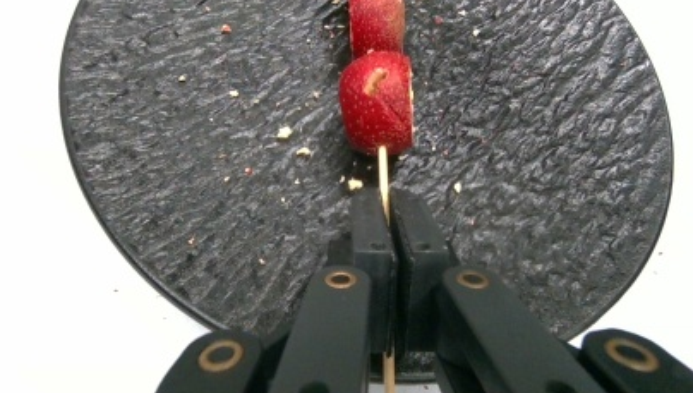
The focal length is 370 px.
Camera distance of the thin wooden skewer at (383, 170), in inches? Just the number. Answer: 4.0
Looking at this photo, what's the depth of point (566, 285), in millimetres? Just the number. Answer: 109
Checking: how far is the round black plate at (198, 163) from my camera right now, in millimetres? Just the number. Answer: 113
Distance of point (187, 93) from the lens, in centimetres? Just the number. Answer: 12.2
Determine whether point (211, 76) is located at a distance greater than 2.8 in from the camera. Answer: yes
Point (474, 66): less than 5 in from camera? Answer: no
